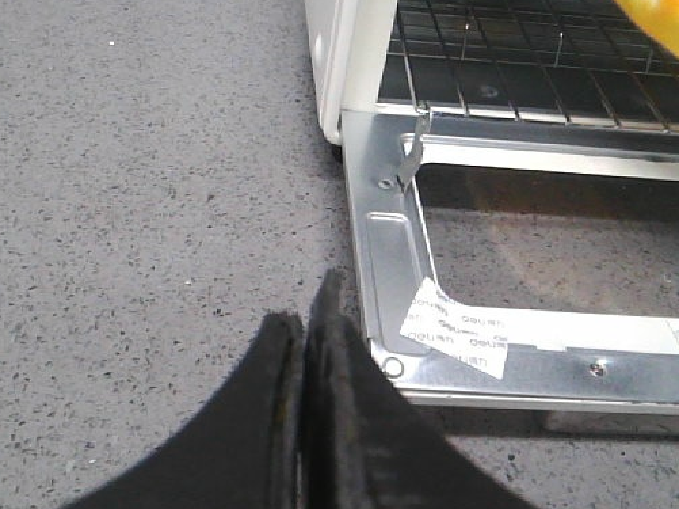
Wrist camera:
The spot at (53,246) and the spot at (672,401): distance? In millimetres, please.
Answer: 254 millimetres
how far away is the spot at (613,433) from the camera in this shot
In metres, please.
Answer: 0.266 metres
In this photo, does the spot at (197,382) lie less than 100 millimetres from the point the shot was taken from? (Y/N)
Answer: N
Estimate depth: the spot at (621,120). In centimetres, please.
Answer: 36.0 centimetres
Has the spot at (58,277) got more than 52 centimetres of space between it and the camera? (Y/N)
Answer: N
